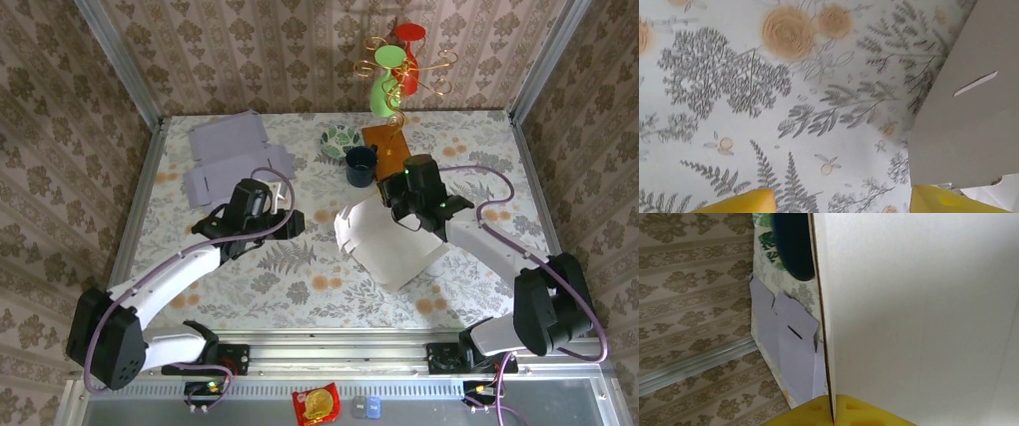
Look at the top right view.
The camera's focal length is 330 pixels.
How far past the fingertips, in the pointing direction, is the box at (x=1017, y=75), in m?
approx. 0.085 meters
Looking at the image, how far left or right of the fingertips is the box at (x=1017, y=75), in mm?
92 millimeters to the right
